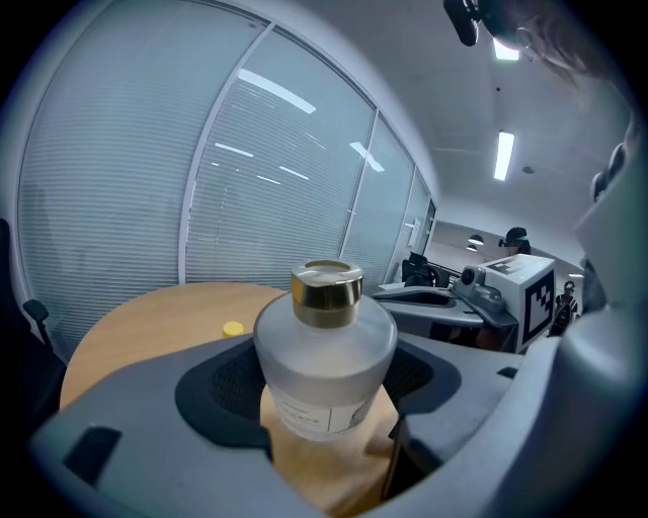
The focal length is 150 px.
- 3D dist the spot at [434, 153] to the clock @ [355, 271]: no clock visible
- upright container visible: yes
